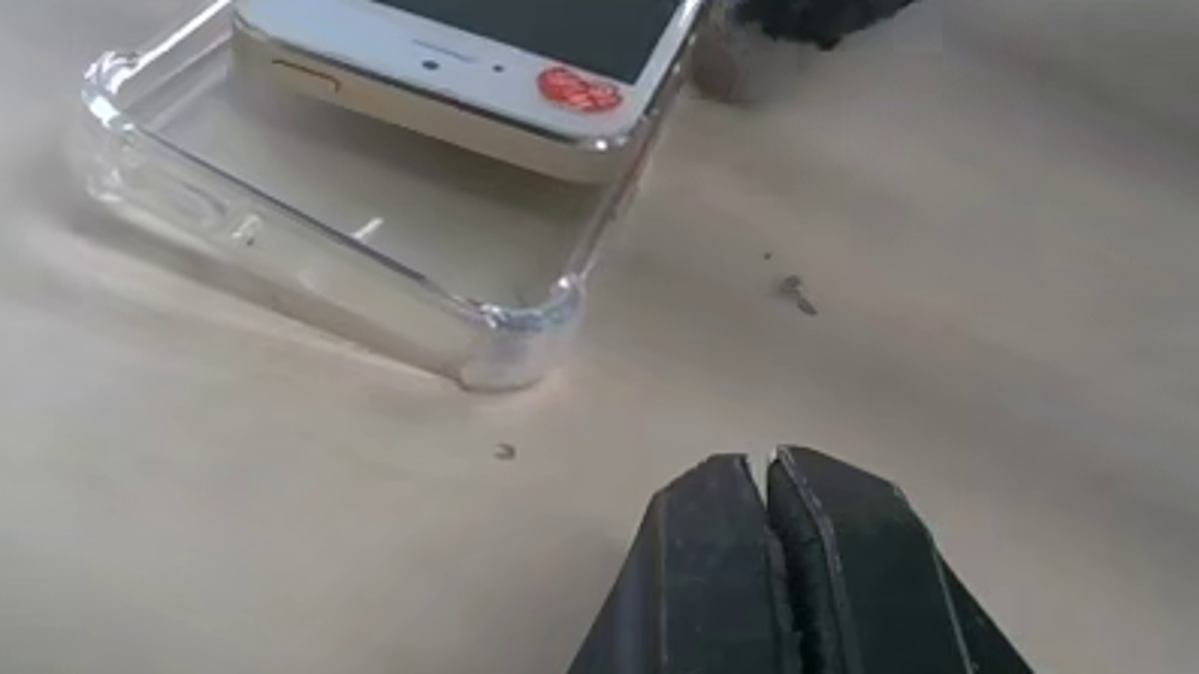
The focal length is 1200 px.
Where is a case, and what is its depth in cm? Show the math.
Position in the image: (475, 228)
Edge pixels: (141, 48), (606, 237)
Span in pixels = √((606 − 141)² + (237 − 48)²) = 502 px
True span ≈ 6.0 cm
Depth = focal length × true span / span in pixels = 1200 × 6.0 / 502 = 14.3 cm
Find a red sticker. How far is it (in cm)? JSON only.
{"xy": [563, 83], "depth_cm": 14.2}
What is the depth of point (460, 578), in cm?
12.3
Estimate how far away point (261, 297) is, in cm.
12.0
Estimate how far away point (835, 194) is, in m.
0.171
